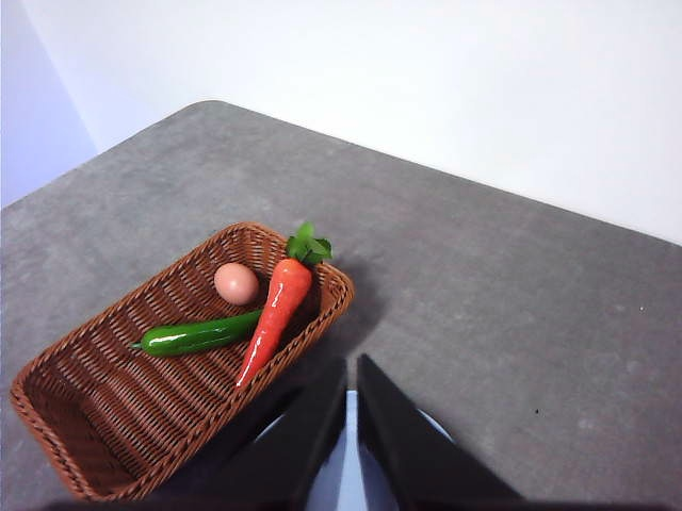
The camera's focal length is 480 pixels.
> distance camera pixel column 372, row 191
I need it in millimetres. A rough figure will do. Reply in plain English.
By my estimate, pixel column 372, row 191 is 705 millimeters from the camera.
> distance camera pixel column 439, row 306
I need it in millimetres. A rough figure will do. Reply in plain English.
By my estimate, pixel column 439, row 306 is 538 millimeters from the camera.
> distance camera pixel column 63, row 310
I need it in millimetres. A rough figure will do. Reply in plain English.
By my estimate, pixel column 63, row 310 is 583 millimeters from the camera.
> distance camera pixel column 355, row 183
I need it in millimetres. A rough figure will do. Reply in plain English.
By my estimate, pixel column 355, row 183 is 722 millimeters from the camera.
